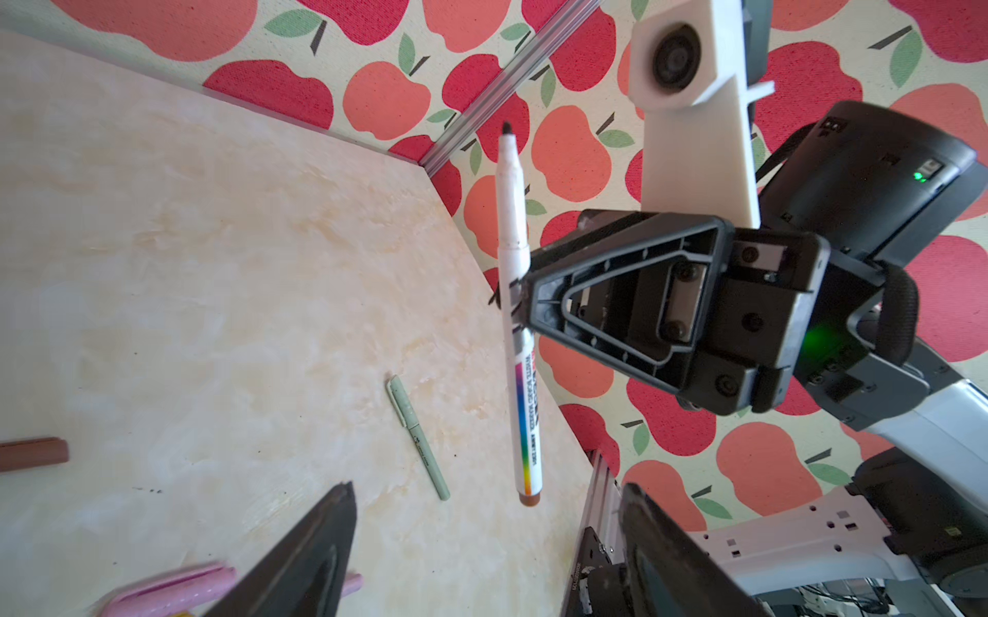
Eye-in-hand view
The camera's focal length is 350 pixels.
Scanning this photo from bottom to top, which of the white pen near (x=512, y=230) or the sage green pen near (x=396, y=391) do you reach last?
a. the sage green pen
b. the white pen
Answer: b
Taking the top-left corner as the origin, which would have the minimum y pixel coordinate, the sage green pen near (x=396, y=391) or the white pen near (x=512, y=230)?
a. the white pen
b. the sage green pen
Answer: a
